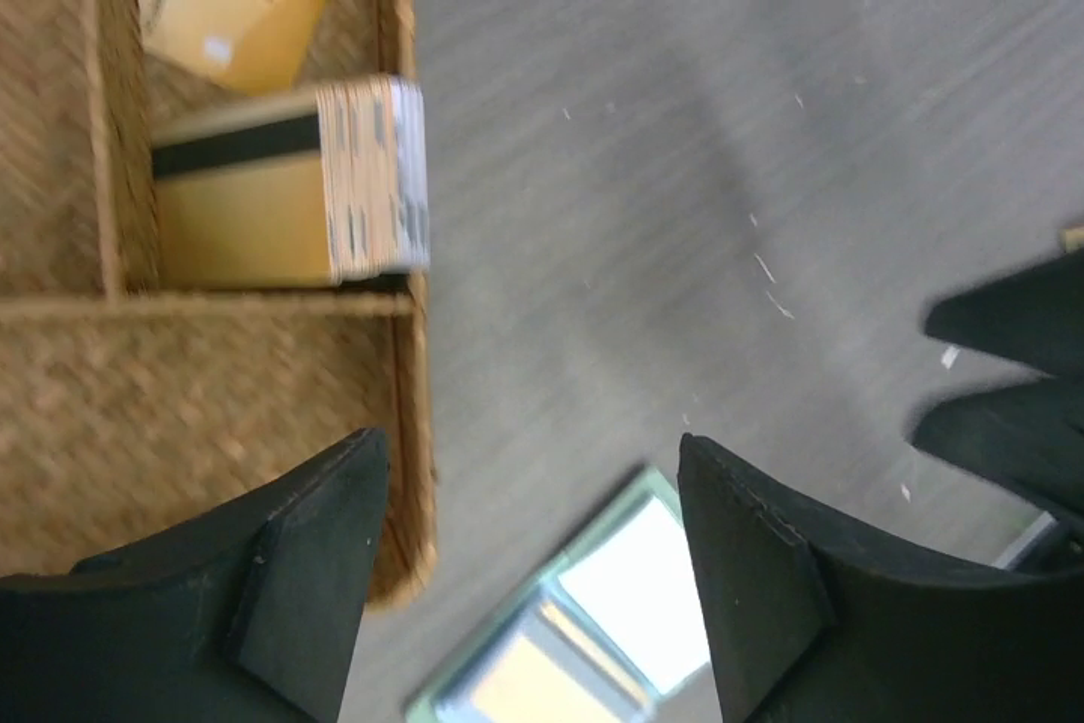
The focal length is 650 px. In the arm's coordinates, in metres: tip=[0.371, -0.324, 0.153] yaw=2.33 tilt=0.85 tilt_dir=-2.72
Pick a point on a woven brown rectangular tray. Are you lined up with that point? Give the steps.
Woven brown rectangular tray: pixel (109, 407)
Spot straight below the gripper: (421, 382)
Error right in the image ≈ -0.112 m
Error up in the image ≈ -0.005 m
Image right, in the arm's axes = (cos(yaw), sin(yaw)) = (cos(2.33), sin(2.33)) = (-0.688, 0.725)
Image up, in the arm's axes = (-sin(yaw), cos(yaw)) = (-0.725, -0.688)
Move = error right × image right + error up × image up = -0.112 × (-0.688, 0.725) + (-0.005) × (-0.725, -0.688) = (0.081, -0.078) m
Goal = tip + move = (0.371, -0.324) + (0.081, -0.078) = (0.452, -0.402) m
Length of the move = √(0.081² + (-0.078)²) = 0.112 m
Lined up (within 0.02 m)? 0.112 ≥ 0.02, so no
